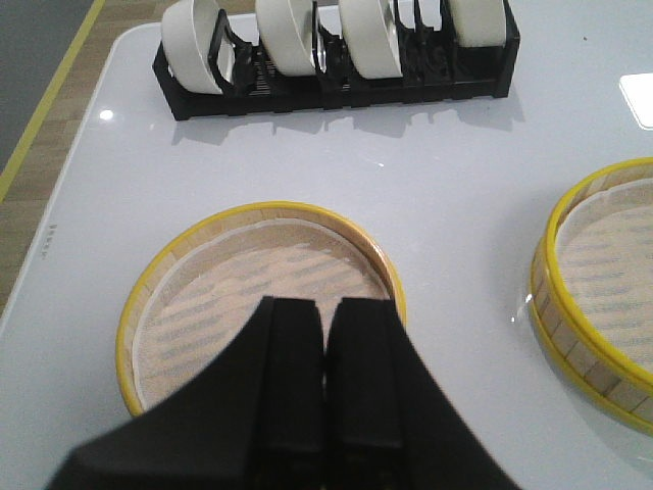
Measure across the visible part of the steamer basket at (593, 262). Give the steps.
True size ≈ 17.9 cm
Opposite edges: (591, 175), (591, 398)
Size in pixels = 398 - 175 = 223 px
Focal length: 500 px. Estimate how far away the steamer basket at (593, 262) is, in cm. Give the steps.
Distance from the camera = focal length · true size / size in pixels = 500 · 17.9 / 223 = 40.1 cm
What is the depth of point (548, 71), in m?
0.609
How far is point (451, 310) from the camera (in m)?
0.435
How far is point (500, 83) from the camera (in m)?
0.574
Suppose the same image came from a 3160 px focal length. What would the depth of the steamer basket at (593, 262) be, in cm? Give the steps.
Distance from the camera = focal length · true size / size in pixels = 3160 · 17.9 / 223 = 253.7 cm
